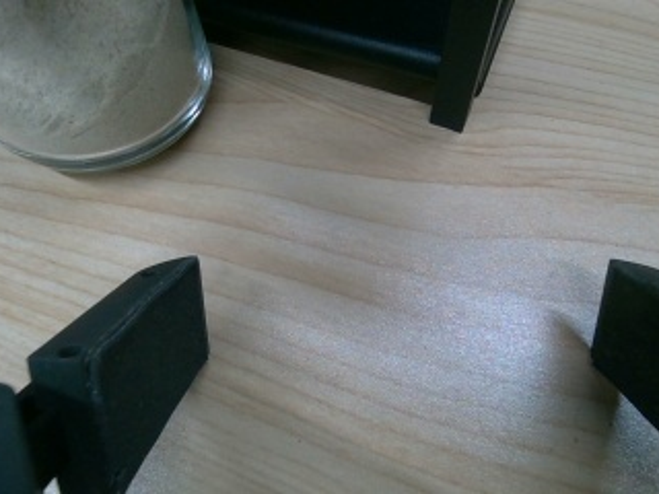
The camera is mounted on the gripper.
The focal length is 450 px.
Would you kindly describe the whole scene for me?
The photo looks down at a light wooden surface with visible grain and a patch of glare. Two dark gripper jaws come in from the lower left and right edges. A clear glass container with something greyish-beige in it is at the top left, and part of a black object is at the top.

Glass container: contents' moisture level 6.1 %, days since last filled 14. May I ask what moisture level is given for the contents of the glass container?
6.1 %

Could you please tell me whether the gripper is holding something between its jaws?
No, there is nothing between the gripper's jaws.

Find the distance between the table at (419, 206) and the camera. Report lengths in inches. Just the number.
6.1

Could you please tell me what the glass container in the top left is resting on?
The glass container is resting on the light wooden surface.

